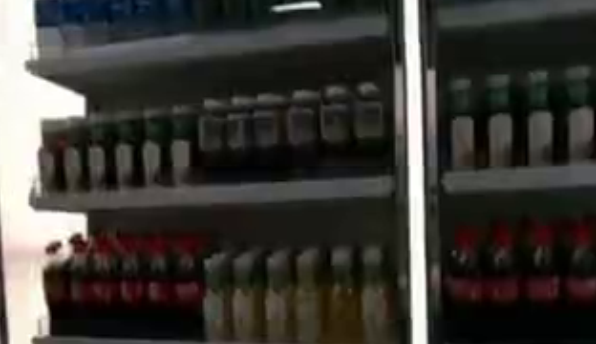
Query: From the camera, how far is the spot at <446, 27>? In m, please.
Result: Maybe 1.36 m.
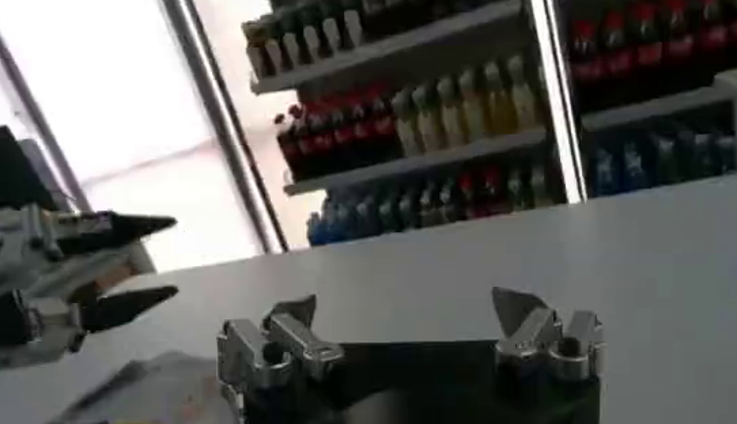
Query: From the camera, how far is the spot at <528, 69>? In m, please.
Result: Maybe 1.23 m.
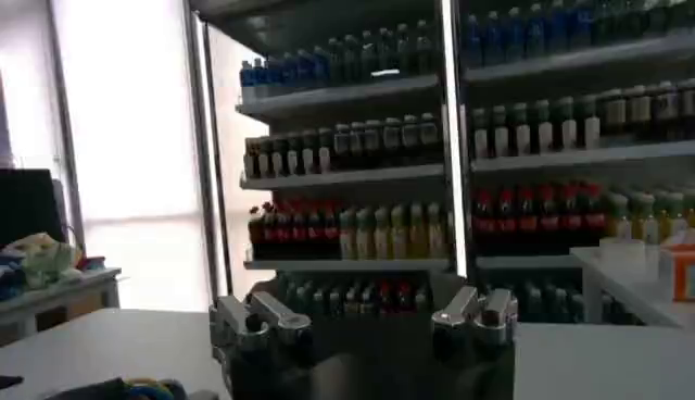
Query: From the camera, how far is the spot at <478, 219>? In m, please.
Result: Maybe 1.33 m.
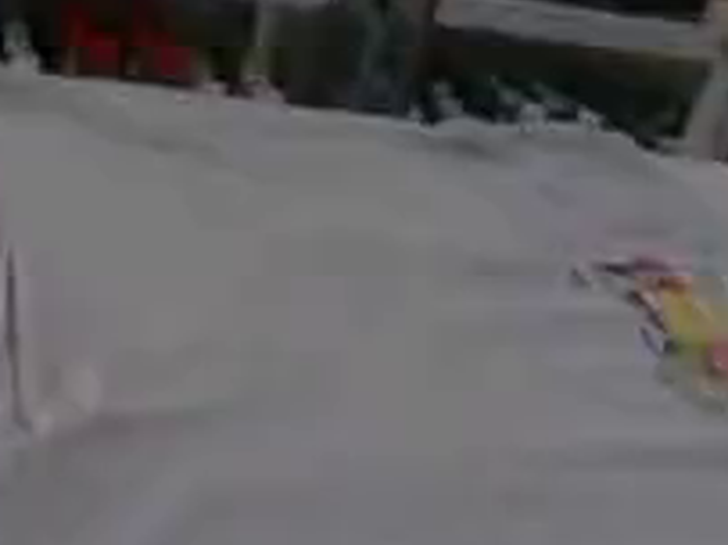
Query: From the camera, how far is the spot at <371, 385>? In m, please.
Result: Maybe 0.40 m.
